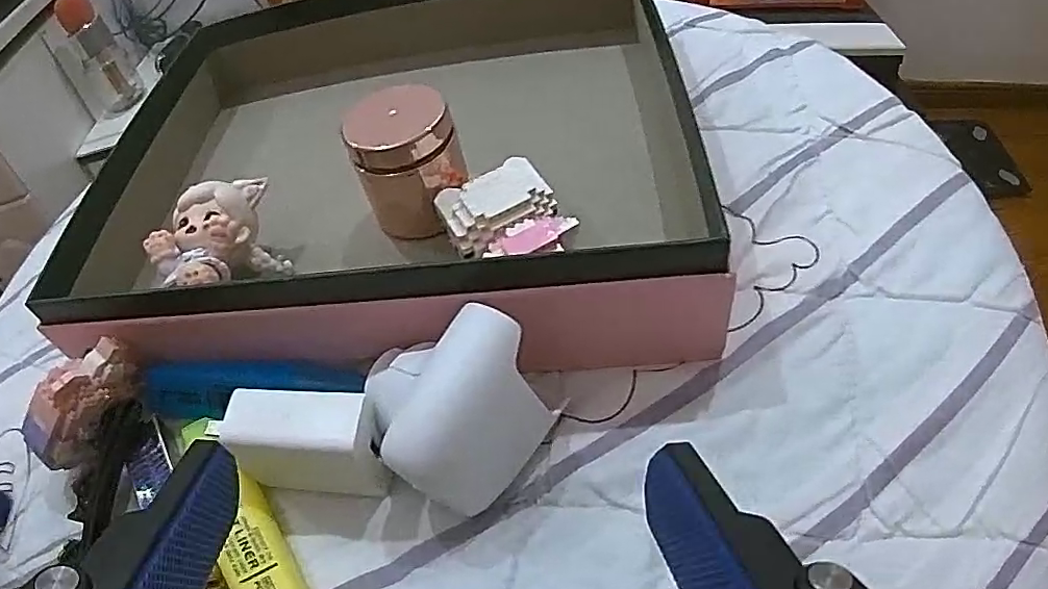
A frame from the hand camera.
Prompt: In this frame rotated by 180 degrees, is the doll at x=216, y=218 to the right or left of the rose-gold jar?
Options: left | right
Response: right

Prompt: If a hook dragged the doll horizontally until it reached the nearer side edge of the picture, would it move right or left?
Options: right | left
Response: left

